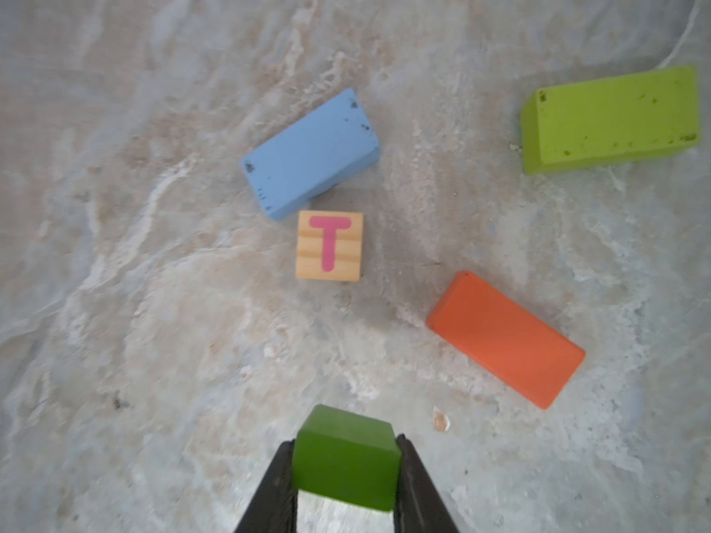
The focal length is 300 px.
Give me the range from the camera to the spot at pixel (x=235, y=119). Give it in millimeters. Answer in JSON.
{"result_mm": 159}

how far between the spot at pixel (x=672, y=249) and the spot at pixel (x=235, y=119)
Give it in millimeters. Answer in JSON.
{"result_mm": 218}

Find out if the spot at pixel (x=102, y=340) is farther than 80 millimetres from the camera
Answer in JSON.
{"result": true}

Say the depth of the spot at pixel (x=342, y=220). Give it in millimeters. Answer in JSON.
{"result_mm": 140}

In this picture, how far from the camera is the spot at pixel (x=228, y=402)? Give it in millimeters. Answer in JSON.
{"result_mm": 155}

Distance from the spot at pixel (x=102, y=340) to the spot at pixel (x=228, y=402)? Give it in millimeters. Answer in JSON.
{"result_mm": 80}

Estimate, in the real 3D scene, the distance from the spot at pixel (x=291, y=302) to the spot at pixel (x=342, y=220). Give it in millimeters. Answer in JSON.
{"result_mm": 48}

